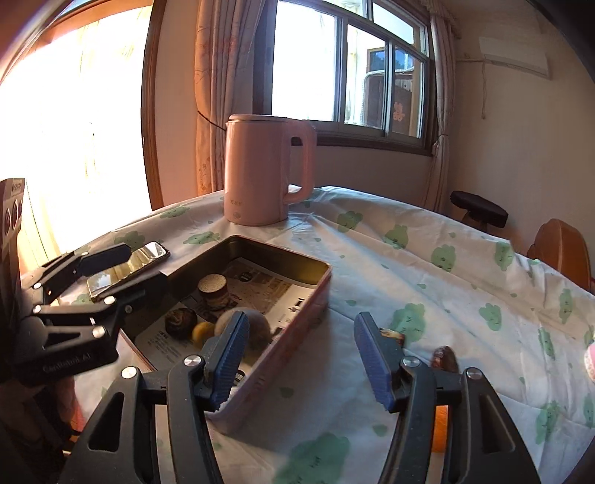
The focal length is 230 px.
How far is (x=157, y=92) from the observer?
663mm

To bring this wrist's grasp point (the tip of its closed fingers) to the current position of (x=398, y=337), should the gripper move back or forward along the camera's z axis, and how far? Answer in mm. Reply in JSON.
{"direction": "forward", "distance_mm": 53}

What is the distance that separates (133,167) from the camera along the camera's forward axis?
80.3 cm

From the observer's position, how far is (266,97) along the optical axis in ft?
3.150

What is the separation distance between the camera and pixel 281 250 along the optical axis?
28.0 cm

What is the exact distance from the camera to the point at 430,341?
208mm

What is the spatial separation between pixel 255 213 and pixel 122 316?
13.87 inches

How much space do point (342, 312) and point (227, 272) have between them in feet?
0.531

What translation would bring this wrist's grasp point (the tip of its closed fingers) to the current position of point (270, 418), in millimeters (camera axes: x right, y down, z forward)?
(-24, 91, 17)

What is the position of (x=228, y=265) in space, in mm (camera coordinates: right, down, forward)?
(-102, 12, 311)

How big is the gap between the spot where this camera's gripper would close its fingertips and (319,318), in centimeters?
12.1

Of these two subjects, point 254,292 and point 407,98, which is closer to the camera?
point 254,292

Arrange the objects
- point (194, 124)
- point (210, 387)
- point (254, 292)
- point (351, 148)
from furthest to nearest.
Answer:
point (351, 148), point (194, 124), point (254, 292), point (210, 387)

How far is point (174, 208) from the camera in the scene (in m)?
0.437

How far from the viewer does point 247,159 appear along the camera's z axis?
1.243 feet

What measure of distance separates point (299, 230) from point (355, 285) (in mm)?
171

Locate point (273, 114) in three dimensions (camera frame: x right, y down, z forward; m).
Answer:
(-0.151, -0.796, 1.098)

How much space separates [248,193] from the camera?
41.0 cm

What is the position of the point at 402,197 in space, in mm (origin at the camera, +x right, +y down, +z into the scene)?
(936, -541, 1885)

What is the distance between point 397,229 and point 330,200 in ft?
0.491

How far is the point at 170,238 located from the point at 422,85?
240.8 centimetres

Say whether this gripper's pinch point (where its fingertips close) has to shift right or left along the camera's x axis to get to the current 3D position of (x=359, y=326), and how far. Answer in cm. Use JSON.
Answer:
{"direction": "right", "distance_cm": 2.8}

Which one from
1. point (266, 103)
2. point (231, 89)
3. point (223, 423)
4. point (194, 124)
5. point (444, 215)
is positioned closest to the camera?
point (223, 423)

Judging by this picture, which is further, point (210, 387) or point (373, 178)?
point (373, 178)

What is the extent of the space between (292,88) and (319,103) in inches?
8.69

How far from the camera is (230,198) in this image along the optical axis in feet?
1.407
